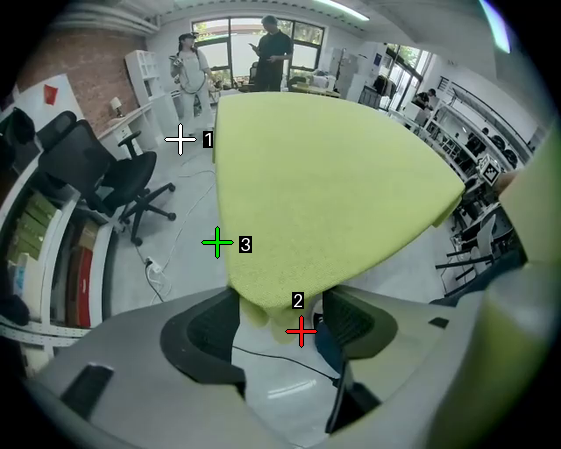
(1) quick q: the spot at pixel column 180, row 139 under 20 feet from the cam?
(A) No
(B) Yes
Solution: (B) Yes
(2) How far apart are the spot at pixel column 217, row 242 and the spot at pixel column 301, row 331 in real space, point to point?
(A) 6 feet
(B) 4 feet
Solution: (B) 4 feet
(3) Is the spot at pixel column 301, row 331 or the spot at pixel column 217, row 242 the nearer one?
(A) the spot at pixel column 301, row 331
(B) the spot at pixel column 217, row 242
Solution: (A) the spot at pixel column 301, row 331
